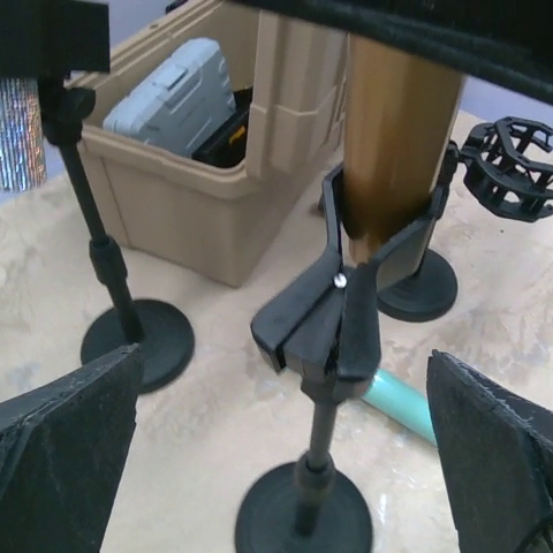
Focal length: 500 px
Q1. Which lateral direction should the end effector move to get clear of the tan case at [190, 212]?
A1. right

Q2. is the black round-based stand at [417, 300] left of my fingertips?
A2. no

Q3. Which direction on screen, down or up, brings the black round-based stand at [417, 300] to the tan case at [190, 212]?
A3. up

